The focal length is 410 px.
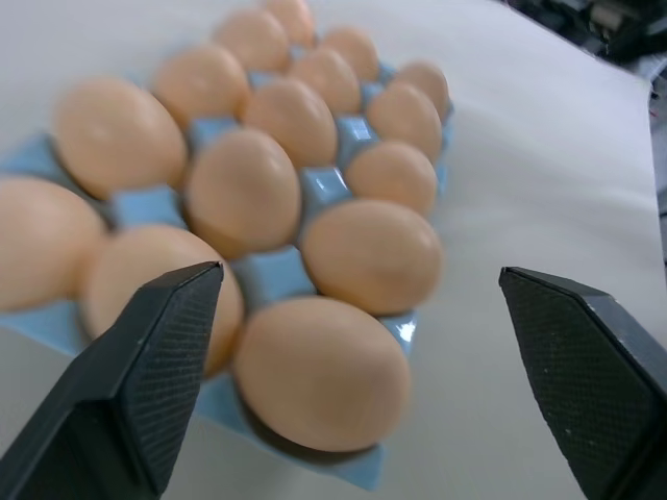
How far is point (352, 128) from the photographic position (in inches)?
7.86

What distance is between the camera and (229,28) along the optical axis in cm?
21.7

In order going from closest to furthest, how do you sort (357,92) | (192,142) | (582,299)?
1. (582,299)
2. (192,142)
3. (357,92)

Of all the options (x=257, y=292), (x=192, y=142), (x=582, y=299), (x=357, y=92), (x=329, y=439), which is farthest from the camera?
(x=357, y=92)

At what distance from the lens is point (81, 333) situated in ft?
0.359

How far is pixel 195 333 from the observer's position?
3.25 inches

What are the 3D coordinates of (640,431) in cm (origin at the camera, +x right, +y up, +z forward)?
(4.5, -2.6, 5.9)

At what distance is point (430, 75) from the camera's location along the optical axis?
0.811 feet

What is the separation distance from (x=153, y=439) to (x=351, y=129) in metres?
0.166

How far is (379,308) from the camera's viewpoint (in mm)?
137

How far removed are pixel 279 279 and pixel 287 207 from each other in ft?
0.096

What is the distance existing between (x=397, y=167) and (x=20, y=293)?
13.9 cm

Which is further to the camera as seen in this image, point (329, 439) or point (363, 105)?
point (363, 105)

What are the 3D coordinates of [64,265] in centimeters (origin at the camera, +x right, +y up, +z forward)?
(-7.5, -0.3, 11.4)

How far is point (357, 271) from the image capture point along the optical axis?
0.133 meters

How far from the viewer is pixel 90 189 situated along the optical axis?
0.142m

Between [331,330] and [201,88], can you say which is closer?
[331,330]

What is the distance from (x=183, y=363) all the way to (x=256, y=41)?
192mm

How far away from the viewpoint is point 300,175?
17.0cm

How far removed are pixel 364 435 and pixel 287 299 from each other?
4.5 cm

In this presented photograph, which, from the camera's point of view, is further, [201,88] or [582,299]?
[201,88]

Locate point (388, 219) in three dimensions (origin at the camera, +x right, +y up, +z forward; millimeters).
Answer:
(19, 11, 138)
